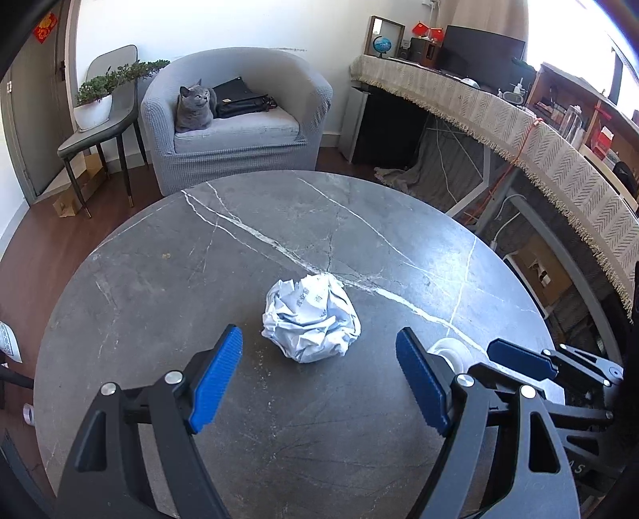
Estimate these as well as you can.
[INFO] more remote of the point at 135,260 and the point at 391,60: The point at 391,60
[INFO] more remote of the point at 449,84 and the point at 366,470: The point at 449,84
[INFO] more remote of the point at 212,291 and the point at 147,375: The point at 212,291
